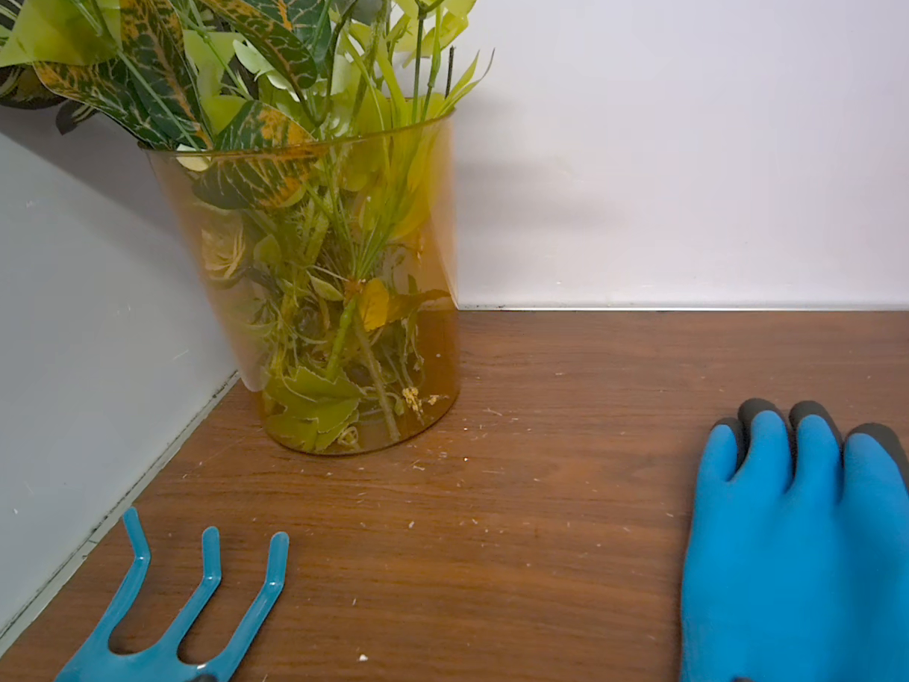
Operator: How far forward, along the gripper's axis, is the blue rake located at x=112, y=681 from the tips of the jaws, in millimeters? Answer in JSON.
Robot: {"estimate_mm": 73}
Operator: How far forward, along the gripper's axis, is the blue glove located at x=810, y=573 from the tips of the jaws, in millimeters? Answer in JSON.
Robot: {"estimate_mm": 95}
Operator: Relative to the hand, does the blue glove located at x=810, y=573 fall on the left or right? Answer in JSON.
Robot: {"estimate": "right"}
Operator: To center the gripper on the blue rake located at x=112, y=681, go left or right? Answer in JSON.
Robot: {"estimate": "left"}
